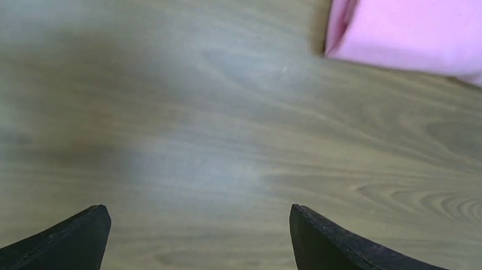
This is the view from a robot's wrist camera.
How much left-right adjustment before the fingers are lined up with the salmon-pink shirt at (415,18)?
0.140 meters right.

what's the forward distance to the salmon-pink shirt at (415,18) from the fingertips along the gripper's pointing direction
~0.136 meters.

